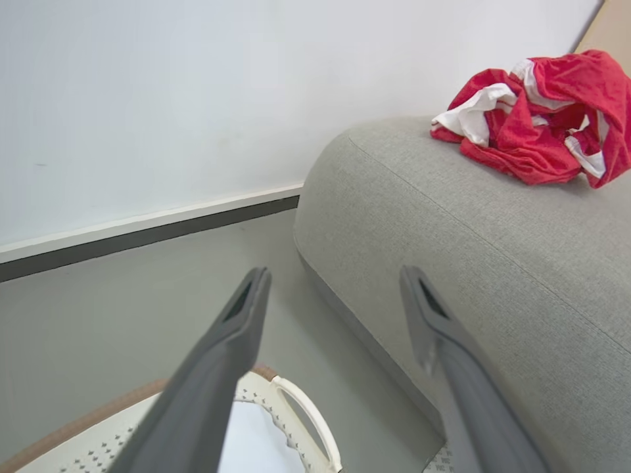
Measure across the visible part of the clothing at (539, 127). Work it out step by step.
Actual size ≈ 14.8 cm
Edge pixels: (537, 183), (543, 58)
Size in pixels = √((543 − 537)² + (183 − 58)²) = 125 px
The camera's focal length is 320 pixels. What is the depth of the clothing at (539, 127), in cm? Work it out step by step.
Depth = focal length × actual size ÷ size in pixels = 320 × 14.8 ÷ 125 = 37.9 cm
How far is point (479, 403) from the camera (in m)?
0.061
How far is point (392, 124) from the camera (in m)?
0.495
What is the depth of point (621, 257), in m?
0.339
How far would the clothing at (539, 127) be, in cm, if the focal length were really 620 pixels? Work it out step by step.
Depth = focal length × actual size ÷ size in pixels = 620 × 14.8 ÷ 125 = 73.4 cm
